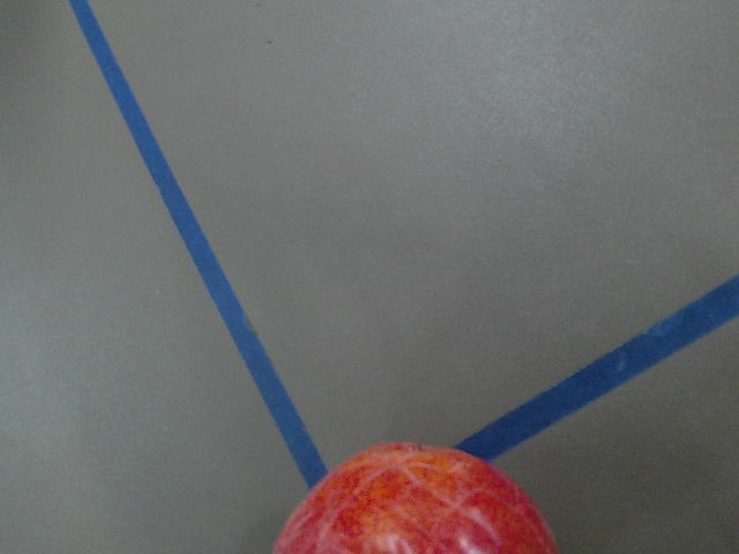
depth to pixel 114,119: 25.5 cm
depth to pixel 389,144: 20.4 cm
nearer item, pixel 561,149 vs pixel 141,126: Pixel 561,149
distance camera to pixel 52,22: 28.2 cm
